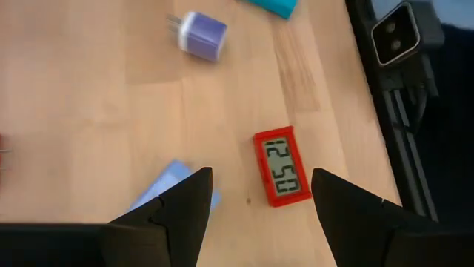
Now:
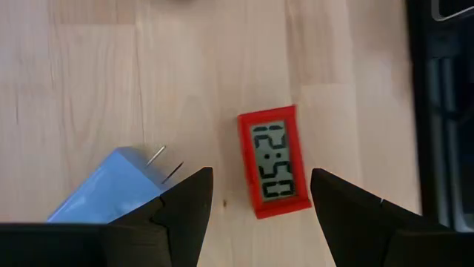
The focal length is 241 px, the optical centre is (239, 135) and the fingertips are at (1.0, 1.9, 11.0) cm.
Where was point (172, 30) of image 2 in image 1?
[205, 83]
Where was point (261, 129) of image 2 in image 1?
[270, 143]
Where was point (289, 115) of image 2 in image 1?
[289, 133]
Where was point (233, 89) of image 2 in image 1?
[247, 118]
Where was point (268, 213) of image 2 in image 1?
[281, 203]
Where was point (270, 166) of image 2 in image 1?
[279, 169]
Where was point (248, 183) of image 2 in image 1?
[264, 182]
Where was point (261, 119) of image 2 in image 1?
[269, 136]
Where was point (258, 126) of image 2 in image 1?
[268, 141]
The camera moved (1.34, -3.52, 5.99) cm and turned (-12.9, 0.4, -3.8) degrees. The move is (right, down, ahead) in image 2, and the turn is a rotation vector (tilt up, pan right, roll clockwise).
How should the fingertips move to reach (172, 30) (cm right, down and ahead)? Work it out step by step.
Match in image 1: (205, 83)
Lens distortion: small
Corrected for the turn = (205, 83) rotated by (12.9, -0.4, 3.8) degrees = (206, 20)
Shift in x = 206 - 172 = 34 px
Pixels from centre = 206 - 239 = -33 px
Depth = (focal length * move right - pixels from centre * move ahead) / shift = (241 * 1.34 - (-33) * 5.99) / 34 = (322.94 - (-197.67)) / 34 = 520.61 / 34 = 15.3 cm
Right of the camera = (x - centre x) * depth / focal length = (172 - 239) * 15.3 / 241 = -4.3 cm
Down from the camera = (y - centre y) * depth / focal length = (30 - 135) * 15.3 / 241 = -6.7 cm
Offset = (right, down, depth) - fingertips = (-4.3, -6.7, 15.3) - (1.0, 1.9, 11.0) = (-5.3, -8.6, 4.3) cm
If I closed now, would that point be between the fingertips? no
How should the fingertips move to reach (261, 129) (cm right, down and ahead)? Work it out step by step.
Match in image 1: (270, 143)
Lens distortion: small
Corrected for the turn = (270, 143) rotated by (12.9, -0.4, 3.8) degrees = (270, 90)
Shift in y = 90 - 129 = -39 px
Pixels from centre = 90 - 135 = -45 px
Depth = (focal length * move down - pixels from centre * move ahead) / shift = (241 * (-3.52) - (-45) * 5.99) / (-39) = (-848.32 - (-269.55)) / (-39) = -578.77 / (-39) = 14.8 cm
Right of the camera = (x - centre x) * depth / focal length = (261 - 239) * 14.8 / 241 = 1.4 cm
Down from the camera = (y - centre y) * depth / focal length = (129 - 135) * 14.8 / 241 = -0.4 cm
Offset = (right, down, depth) - fingertips = (1.4, -0.4, 14.8) - (1.0, 1.9, 11.0) = (0.4, -2.3, 3.8) cm
If I closed now, would that point be between the fingertips? no
